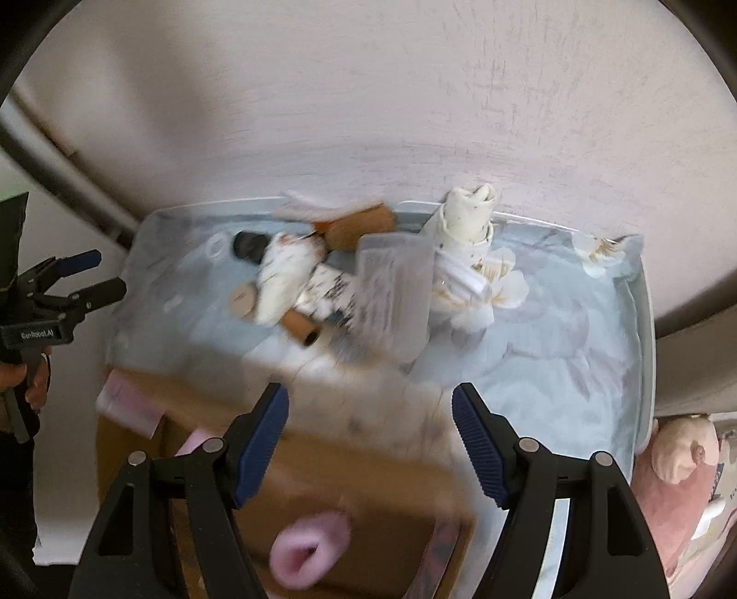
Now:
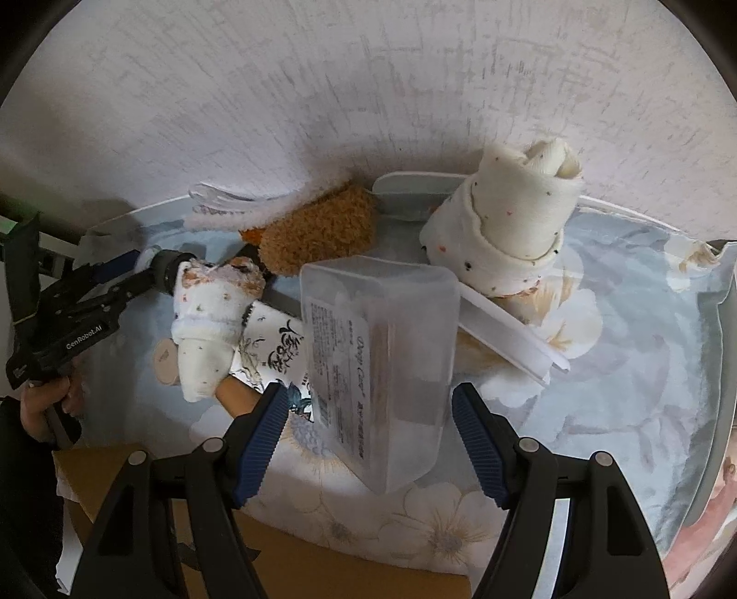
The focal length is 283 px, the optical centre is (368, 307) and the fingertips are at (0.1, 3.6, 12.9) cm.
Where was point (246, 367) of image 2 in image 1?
[308, 300]
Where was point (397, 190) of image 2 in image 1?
[406, 211]
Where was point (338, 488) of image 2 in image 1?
[357, 389]
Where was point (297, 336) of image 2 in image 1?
[346, 281]
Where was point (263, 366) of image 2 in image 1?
[321, 299]
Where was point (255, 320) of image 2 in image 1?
[319, 273]
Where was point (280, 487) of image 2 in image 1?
[311, 395]
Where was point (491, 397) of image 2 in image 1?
[457, 325]
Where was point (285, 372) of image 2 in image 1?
[335, 303]
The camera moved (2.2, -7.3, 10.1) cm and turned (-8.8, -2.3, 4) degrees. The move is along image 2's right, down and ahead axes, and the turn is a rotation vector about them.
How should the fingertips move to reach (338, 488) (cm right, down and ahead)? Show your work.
Match in image 1: (357, 389)
Lens distortion: too large to triangulate
Depth by eye ≈ 13.6 cm
Right of the camera ≈ -1.7 cm
Down from the camera ≈ 10.3 cm
From the fingertips = (right, down, depth) - fingertips = (-1.7, 10.3, 13.6) - (0.1, 3.6, 12.9) = (-1.8, 6.7, 0.7) cm
Between the fingers? no
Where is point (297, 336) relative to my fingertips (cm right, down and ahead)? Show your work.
Match in image 1: (346, 281)
Lens distortion: small
With the camera's turn undone = (346, 281) rotated by (8.8, 2.3, -4) degrees = (354, 238)
Disparity in y = 238 - 336 = -98 px
Pixels from centre = 238 - 307 = -69 px
Depth = (focal length * move down - pixels from centre * move ahead) / disparity = (283 * (-7.3) - (-69) * 10.1) / (-98) = (-2065.9 - (-696.9)) / (-98) = -1369 / (-98) = 14.0 cm
Right of the camera = (x - centre x) * depth / focal length = (297 - 368) * 14.0 / 283 = -3.5 cm
Down from the camera = (y - centre y) * depth / focal length = (336 - 307) * 14.0 / 283 = 1.4 cm
From the fingertips = (right, down, depth) - fingertips = (-3.5, 1.4, 14.0) - (0.1, 3.6, 12.9) = (-3.6, -2.2, 1.1) cm
Between the fingers? no
